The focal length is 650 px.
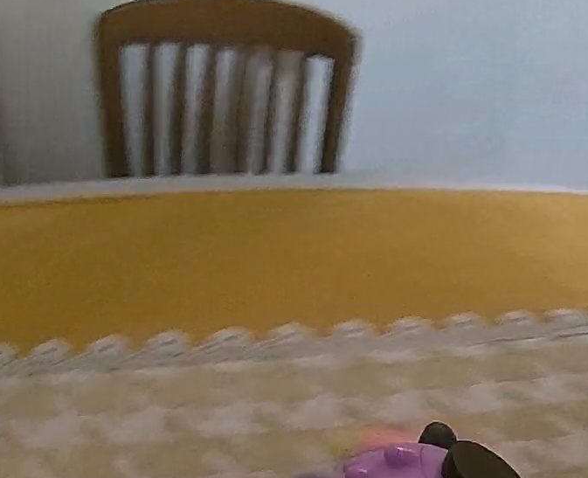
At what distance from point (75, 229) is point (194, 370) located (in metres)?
0.18

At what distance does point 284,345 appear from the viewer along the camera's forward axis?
14.49 inches

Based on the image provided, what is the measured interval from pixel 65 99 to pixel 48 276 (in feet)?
2.61

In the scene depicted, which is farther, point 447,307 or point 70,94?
point 70,94

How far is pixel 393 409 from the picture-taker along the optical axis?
0.33 metres

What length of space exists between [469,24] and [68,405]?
41.72 inches

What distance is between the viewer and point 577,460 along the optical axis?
0.979 ft

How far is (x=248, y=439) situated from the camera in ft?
1.02

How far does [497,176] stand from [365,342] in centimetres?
106.0

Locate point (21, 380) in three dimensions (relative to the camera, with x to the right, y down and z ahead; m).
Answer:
(-0.155, 0.072, 0.337)

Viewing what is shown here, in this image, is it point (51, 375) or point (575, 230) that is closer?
point (51, 375)

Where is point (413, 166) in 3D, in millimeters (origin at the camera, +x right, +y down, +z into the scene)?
(237, -149, 1305)

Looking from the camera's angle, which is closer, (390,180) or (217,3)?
(390,180)

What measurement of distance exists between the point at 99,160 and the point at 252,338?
0.91 metres

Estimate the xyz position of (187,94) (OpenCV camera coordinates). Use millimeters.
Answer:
(-193, -256, 1134)

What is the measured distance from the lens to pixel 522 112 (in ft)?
4.16

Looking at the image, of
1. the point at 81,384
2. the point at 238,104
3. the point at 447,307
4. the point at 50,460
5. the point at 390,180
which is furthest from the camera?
the point at 238,104

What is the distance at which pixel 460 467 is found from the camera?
0.425 feet

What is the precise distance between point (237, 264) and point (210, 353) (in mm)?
87

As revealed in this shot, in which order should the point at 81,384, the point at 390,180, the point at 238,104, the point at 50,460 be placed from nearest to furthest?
the point at 50,460 < the point at 81,384 < the point at 390,180 < the point at 238,104

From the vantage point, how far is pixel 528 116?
127.5 centimetres

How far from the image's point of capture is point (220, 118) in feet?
3.80

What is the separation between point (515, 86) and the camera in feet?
4.06
